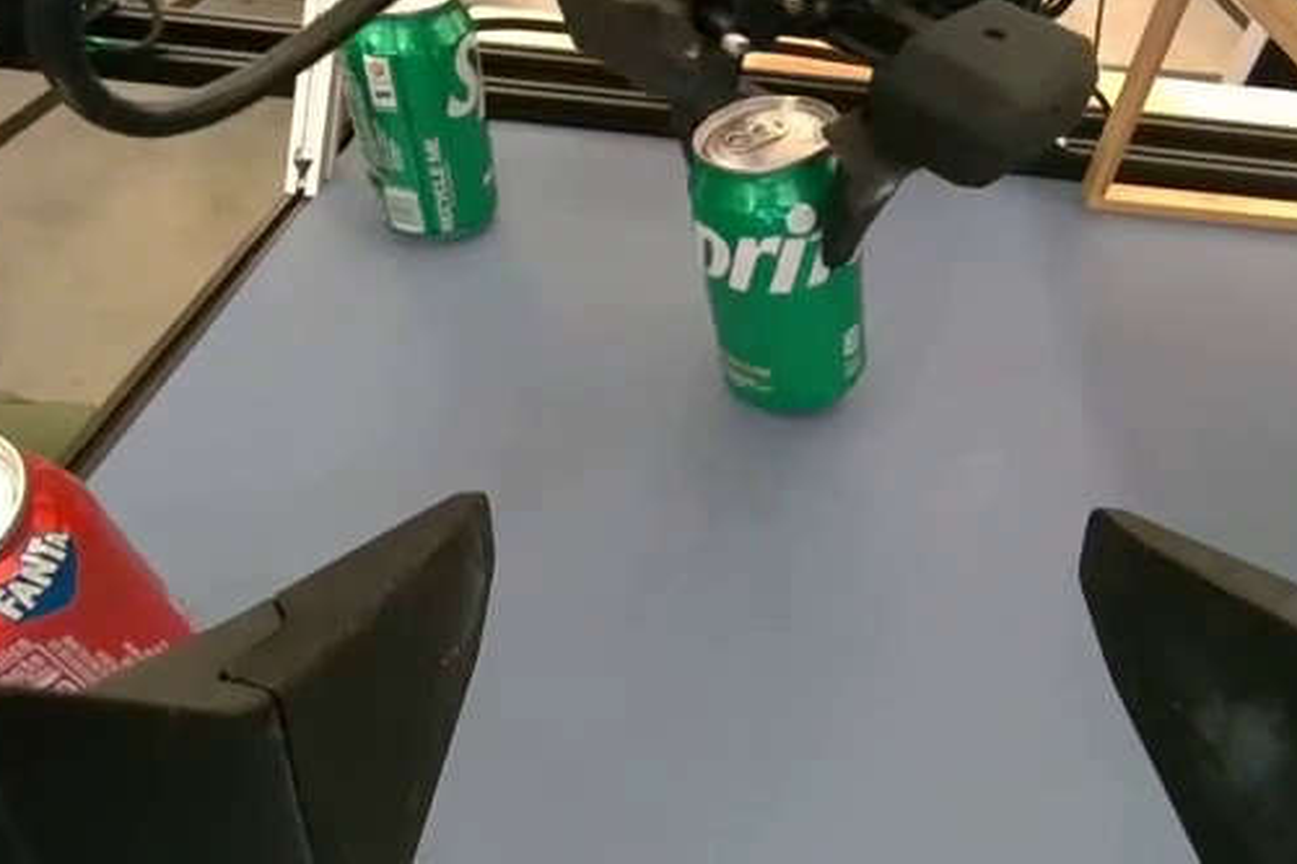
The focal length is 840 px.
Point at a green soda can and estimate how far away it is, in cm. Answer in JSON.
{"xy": [787, 304], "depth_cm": 33.8}
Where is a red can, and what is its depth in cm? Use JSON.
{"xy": [24, 603], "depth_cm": 17.7}
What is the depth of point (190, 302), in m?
0.412
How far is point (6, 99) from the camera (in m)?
2.115
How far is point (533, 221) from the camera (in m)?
0.474
